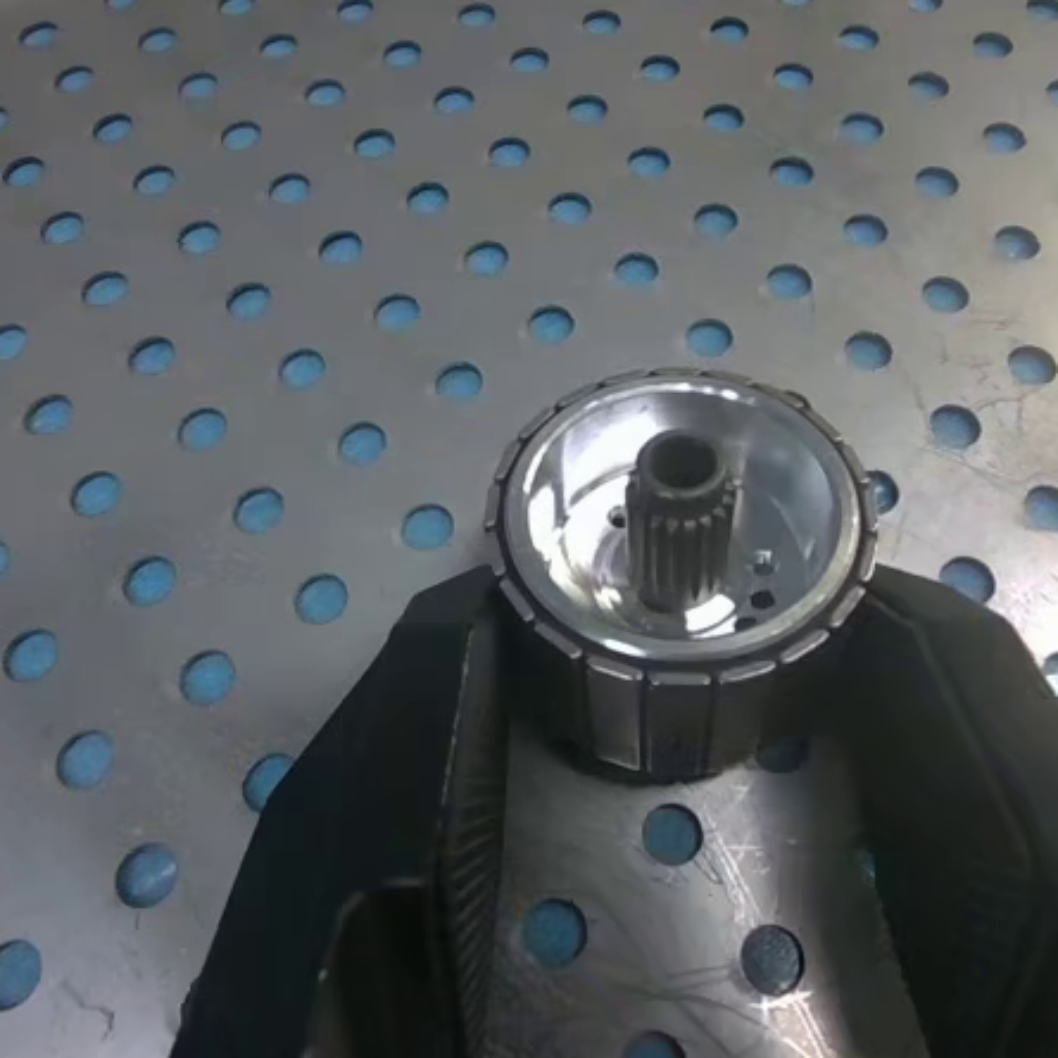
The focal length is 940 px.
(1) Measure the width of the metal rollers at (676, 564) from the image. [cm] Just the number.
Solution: 3.8
